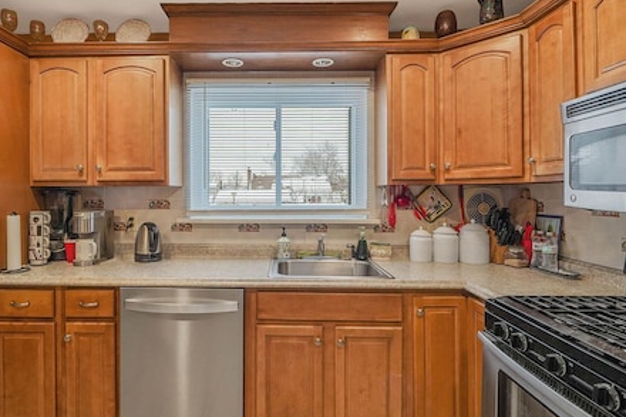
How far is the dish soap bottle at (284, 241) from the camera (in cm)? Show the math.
Endpoints: (283, 227), (283, 259)
True span ≈ 20.7 cm
Apparent span = 259 − 227 = 32 px
Focal length ≈ 400 px
Distance from the camera = focal length × true span ÷ apparent span = 400 × 20.7 ÷ 32 = 258.8 cm
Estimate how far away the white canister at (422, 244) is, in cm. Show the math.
Endpoints: (420, 226), (420, 263)
True span ≈ 23.0 cm
Apparent span = 263 − 226 = 37 px
Distance from the camera = focal length × true span ÷ apparent span = 400 × 23.0 ÷ 37 = 248.6 cm
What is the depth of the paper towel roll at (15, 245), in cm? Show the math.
Endpoints: (14, 212), (14, 271)
True span ≈ 32.2 cm
Apparent span = 271 − 212 = 59 px
Distance from the camera = focal length × true span ÷ apparent span = 400 × 32.2 ÷ 59 = 218.3 cm
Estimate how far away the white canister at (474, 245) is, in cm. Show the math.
Endpoints: (473, 220), (473, 265)
True span ≈ 26.8 cm
Apparent span = 265 − 220 = 45 px
Distance from the camera = focal length × true span ÷ apparent span = 400 × 26.8 ÷ 45 = 238.2 cm
